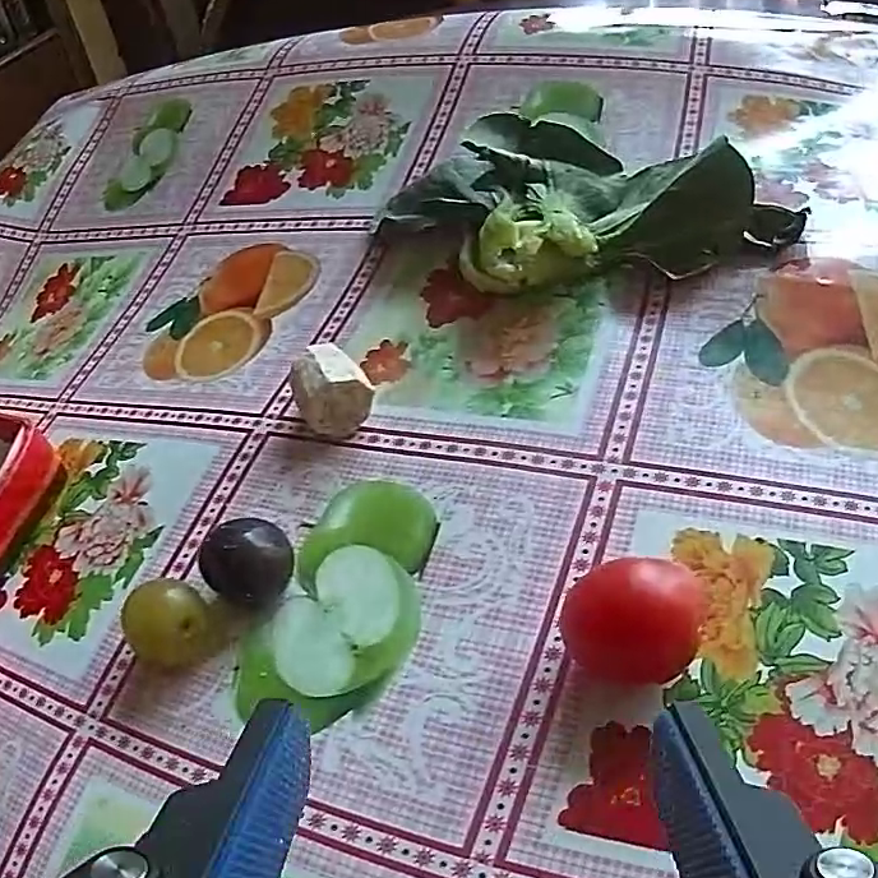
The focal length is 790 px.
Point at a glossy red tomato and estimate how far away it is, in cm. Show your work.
Location: (634, 613)
Opposite edges: (562, 621), (703, 621)
Span in the image = 703 - 562 = 141 px
Physical span ~ 3.3 cm
Distance = focal length * physical span / span in the image = 790 * 3.3 / 141 = 18.5 cm
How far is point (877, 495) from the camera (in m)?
0.206
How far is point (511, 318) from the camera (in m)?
0.283
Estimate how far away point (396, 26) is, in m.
0.405
